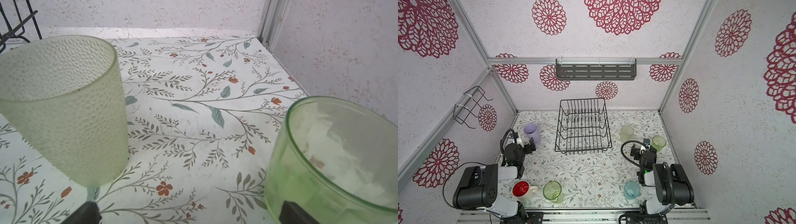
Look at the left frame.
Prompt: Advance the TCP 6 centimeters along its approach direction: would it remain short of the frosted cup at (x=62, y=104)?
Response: no

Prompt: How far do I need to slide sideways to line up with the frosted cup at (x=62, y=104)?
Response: left 7 centimeters

